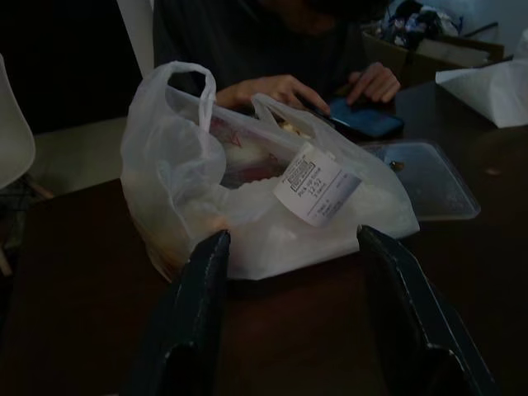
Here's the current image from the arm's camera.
Looking at the picture, what's the actual width of the white printed receipt in inches? Roughly is fine. Use a full sentence. Answer: In reality, the white printed receipt is 2 inches wide.
the depth at the bag in inches? Roughly is fine. Use a full sentence. Answer: In camera coordinates, the bag has a depth of 12 inches.
